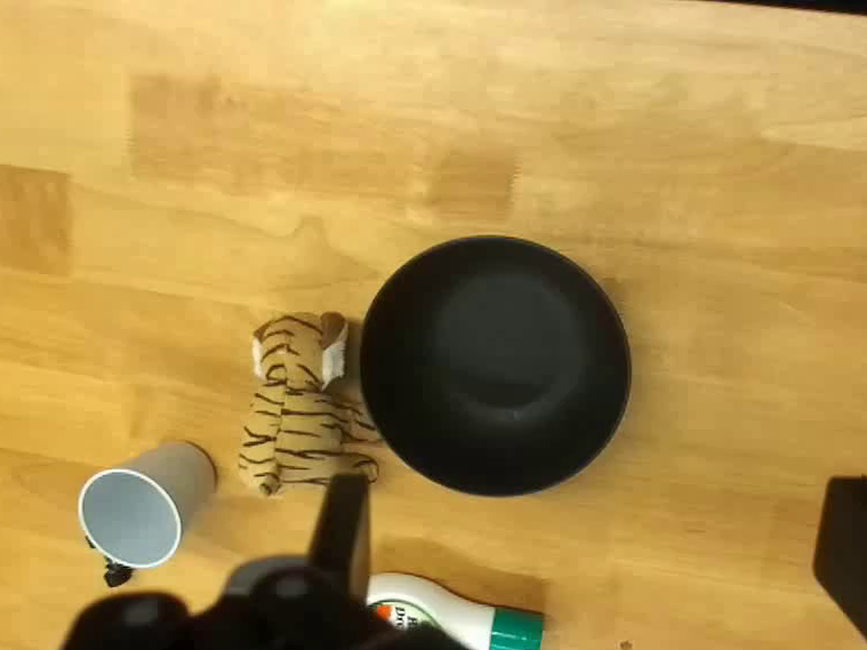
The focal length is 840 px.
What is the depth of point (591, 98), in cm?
52.1
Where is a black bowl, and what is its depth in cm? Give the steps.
Pixel: (495, 346)
Edge pixels: (361, 366), (629, 366)
Span in the image = 629 - 361 = 268 px
Real span ~ 17.2 cm
Depth = focal length * real span / span in the image = 840 * 17.2 / 268 = 53.9 cm
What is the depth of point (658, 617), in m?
0.631
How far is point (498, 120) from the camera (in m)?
0.535
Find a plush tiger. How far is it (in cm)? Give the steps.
Pixel: (307, 426)
Edge pixels: (288, 314), (313, 485)
Span in the image = sqrt((313 - 288)**2 + (485 - 314)**2) = 173 px
Real span ~ 11.5 cm
Depth = focal length * real span / span in the image = 840 * 11.5 / 173 = 55.8 cm
